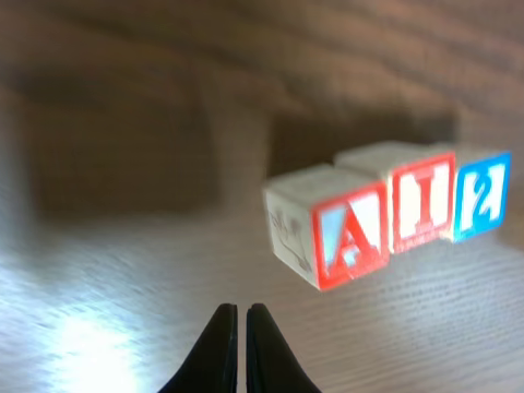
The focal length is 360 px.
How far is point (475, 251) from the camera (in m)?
0.191
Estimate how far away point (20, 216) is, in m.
0.101
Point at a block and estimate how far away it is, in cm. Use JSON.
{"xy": [325, 201], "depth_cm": 10.5}
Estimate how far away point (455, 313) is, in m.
0.197
